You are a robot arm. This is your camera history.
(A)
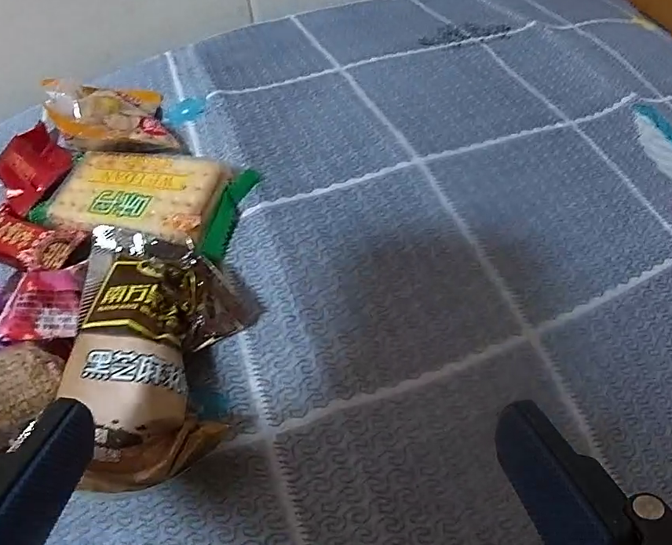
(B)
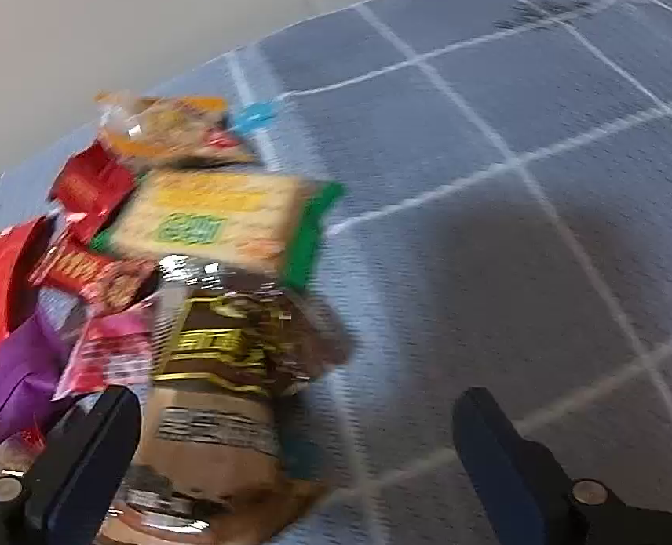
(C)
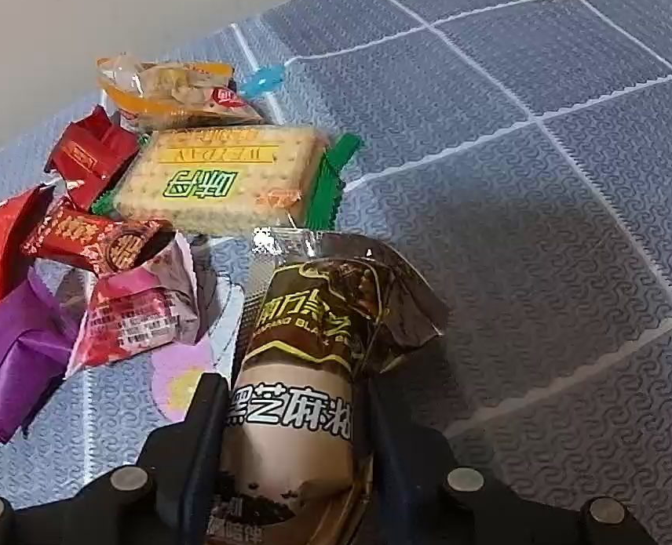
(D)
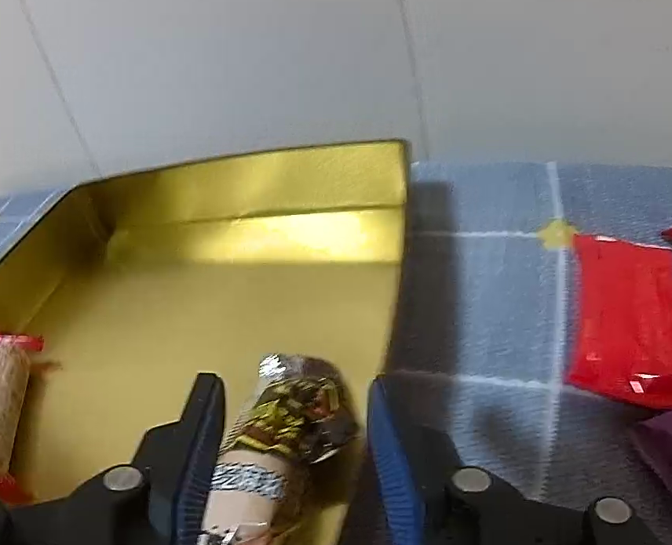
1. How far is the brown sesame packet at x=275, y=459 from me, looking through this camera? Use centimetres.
15.1 centimeters.
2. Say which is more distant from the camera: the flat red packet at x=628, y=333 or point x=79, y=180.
Point x=79, y=180.
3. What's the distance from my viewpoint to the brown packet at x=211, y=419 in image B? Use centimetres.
12.0 centimeters.
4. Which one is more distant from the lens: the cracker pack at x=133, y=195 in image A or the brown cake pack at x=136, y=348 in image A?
The cracker pack.
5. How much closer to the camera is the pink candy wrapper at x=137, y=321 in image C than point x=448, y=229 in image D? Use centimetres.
13.9 centimeters.
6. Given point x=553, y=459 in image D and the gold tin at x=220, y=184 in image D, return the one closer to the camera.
Point x=553, y=459 in image D.
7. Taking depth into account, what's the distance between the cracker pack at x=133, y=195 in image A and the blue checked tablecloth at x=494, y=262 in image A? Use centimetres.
16.6 centimeters.
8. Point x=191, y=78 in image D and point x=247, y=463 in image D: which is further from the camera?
Point x=191, y=78 in image D.
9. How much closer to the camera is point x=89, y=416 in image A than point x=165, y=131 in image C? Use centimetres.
11.8 centimeters.
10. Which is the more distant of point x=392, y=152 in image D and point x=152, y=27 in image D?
Point x=152, y=27 in image D.
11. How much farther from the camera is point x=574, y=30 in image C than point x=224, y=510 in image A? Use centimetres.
8.5 centimeters.
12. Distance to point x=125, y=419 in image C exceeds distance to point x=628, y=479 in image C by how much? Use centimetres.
4.4 centimeters.
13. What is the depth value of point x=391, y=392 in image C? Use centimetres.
11.3 centimeters.
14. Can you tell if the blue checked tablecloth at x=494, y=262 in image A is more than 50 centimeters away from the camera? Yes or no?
No.
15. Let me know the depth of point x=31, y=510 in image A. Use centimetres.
6.7 centimeters.
